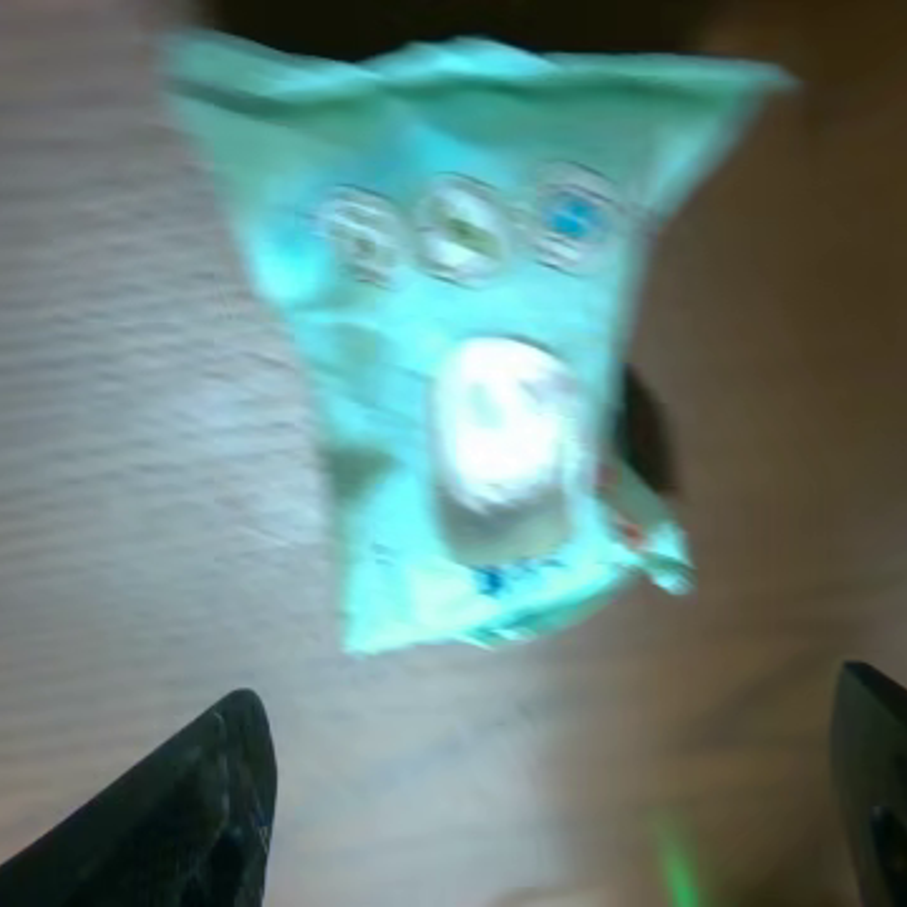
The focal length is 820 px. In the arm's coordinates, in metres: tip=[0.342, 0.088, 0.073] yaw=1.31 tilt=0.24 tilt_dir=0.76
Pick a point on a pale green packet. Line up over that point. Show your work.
Pale green packet: at (454, 177)
Going straight down, the gripper lands at: (444, 406)
Offset right in the picture ~ 0.001 m
Offset up in the picture ~ 0.052 m
Picture right, in the arm's axes = (cos(yaw), sin(yaw)) = (cos(1.31), sin(1.31)) = (0.258, 0.966)
Picture up, in the arm's axes = (-sin(yaw), cos(yaw)) = (-0.966, 0.258)
Move = offset right * picture right + offset up * picture up = 0.001 * (0.258, 0.966) + 0.052 * (-0.966, 0.258) = (-0.050, 0.014) m
New position = tip + move = (0.342, 0.088) + (-0.050, 0.014) = (0.292, 0.102) m
Length of the move = sqrt((-0.050)**2 + 0.014**2) = 0.052 m
Lined up before moving (within 0.02 m)? 0.052 >= 0.02, so no
